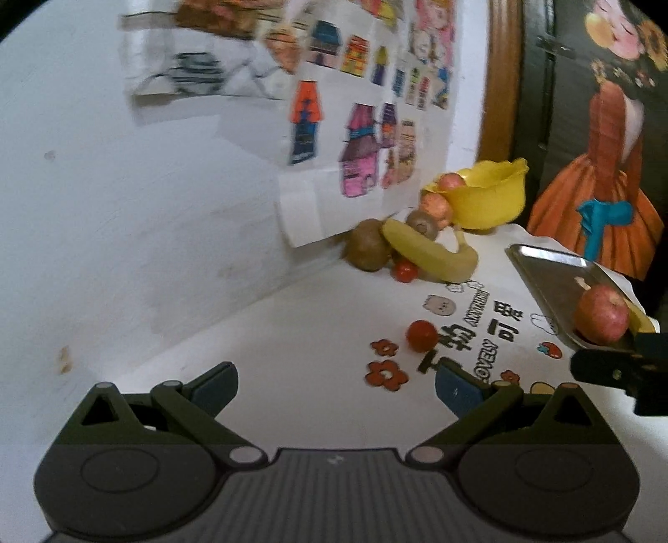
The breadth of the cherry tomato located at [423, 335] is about 0.025 meters.
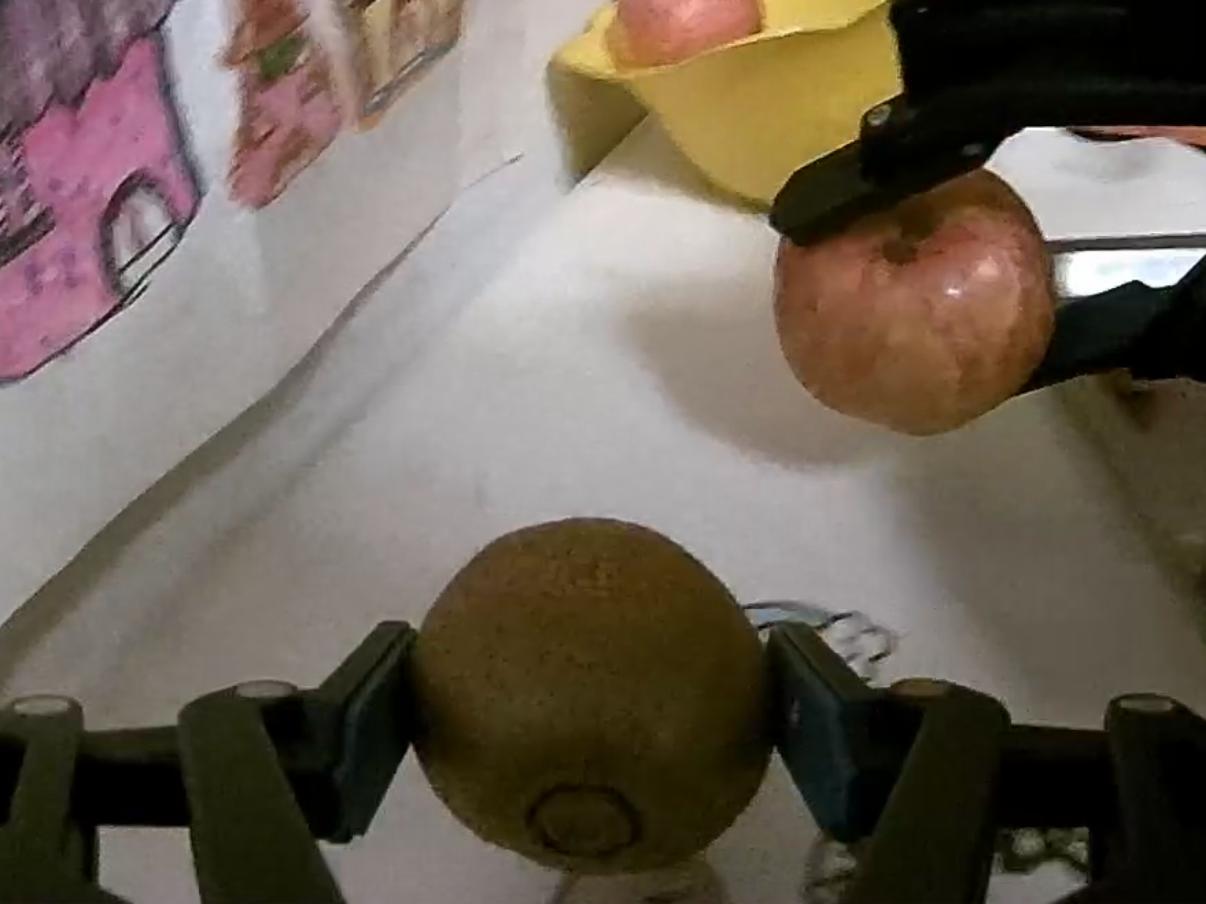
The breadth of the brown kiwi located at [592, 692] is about 0.045 meters.
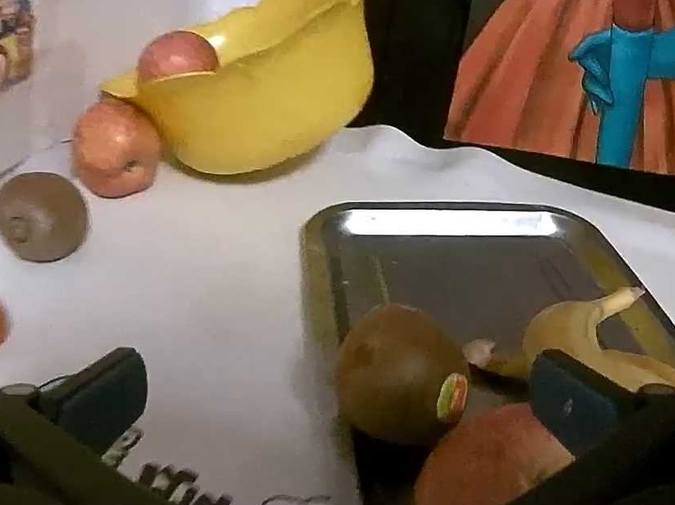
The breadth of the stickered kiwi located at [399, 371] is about 0.051 meters.
